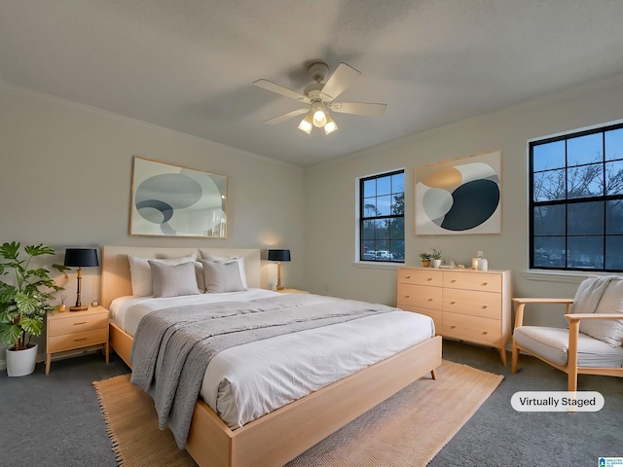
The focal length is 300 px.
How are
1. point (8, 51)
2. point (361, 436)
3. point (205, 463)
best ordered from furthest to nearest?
1. point (8, 51)
2. point (361, 436)
3. point (205, 463)

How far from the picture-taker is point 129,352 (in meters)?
2.54

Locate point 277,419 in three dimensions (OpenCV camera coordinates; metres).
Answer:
(-0.16, 0.91, 1.46)

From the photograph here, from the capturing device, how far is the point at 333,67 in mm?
2537

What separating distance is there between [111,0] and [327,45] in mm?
1433

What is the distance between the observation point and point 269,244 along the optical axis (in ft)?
16.7

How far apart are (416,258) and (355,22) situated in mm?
2970

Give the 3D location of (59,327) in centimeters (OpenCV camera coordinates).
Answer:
(-232, 86, 276)

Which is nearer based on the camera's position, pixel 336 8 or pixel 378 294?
pixel 336 8

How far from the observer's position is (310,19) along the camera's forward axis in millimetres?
2027

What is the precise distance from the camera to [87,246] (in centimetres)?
333

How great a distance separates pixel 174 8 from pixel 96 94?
169 cm

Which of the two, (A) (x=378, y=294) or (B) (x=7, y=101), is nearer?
(B) (x=7, y=101)

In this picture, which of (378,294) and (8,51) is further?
(378,294)

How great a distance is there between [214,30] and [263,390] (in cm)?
237

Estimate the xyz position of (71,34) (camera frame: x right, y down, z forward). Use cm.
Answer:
(-176, -146, 220)

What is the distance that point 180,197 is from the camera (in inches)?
159

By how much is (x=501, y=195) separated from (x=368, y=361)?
2.60 metres

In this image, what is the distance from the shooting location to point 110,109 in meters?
3.38

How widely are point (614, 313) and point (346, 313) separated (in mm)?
2087

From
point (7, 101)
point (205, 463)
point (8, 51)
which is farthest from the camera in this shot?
point (7, 101)

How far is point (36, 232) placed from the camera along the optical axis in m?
3.03

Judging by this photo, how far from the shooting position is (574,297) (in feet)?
9.33
